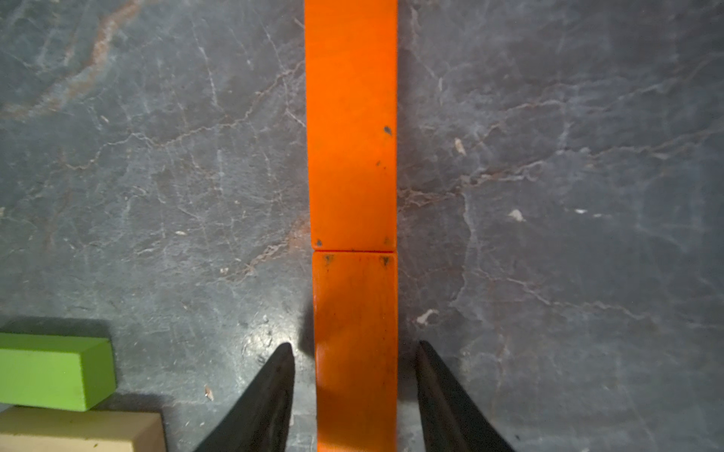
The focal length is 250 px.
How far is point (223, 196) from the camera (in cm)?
10.8
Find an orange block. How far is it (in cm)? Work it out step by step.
Location: (353, 278)
Edges: (315, 352), (397, 351)
Size in the image = √((397 - 315)² + (352 - 351)²) = 82 px
True size ≈ 2.8 cm
Distance from the camera = focal length × true size / size in the image = 250 × 2.8 / 82 = 8.5 cm
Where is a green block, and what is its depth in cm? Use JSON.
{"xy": [56, 371], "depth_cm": 11.0}
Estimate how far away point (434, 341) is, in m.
0.100
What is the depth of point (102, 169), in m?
0.116
